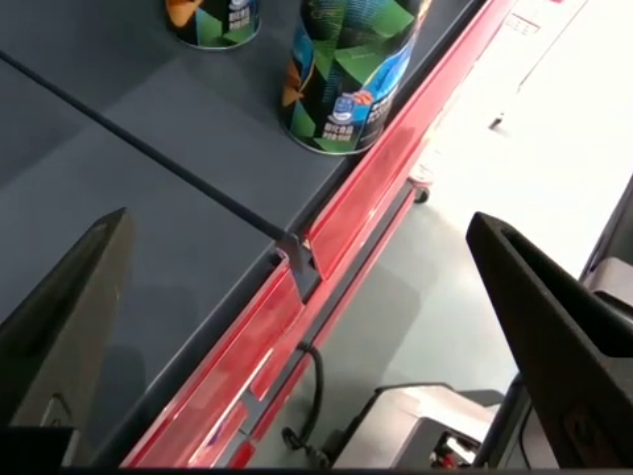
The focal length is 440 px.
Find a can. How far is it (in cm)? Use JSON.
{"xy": [355, 33], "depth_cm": 19.8}
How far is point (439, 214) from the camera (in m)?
1.437
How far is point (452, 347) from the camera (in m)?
1.216
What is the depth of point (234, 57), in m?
0.297
